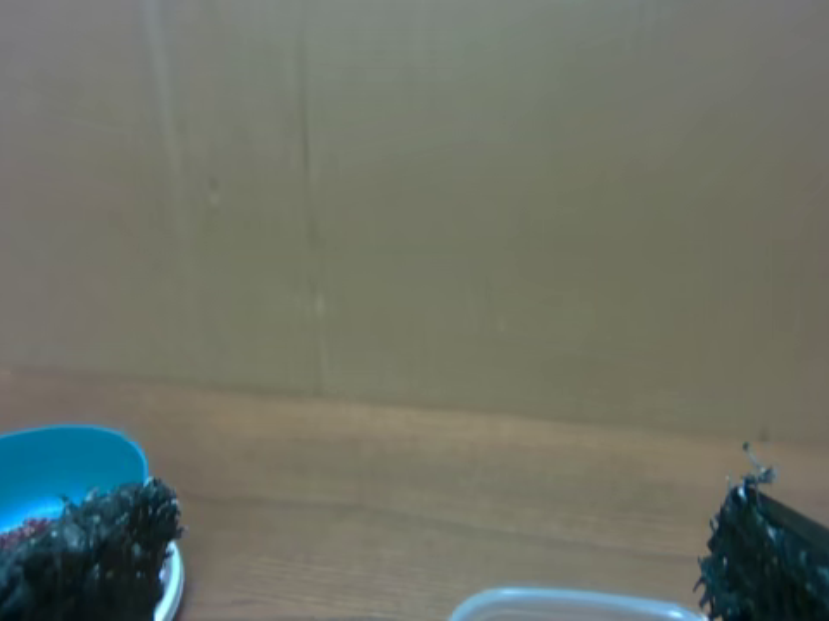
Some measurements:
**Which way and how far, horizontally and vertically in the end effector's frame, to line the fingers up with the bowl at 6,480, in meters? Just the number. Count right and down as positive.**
-0.312, 0.201

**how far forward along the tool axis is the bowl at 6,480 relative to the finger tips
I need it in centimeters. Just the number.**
23.0

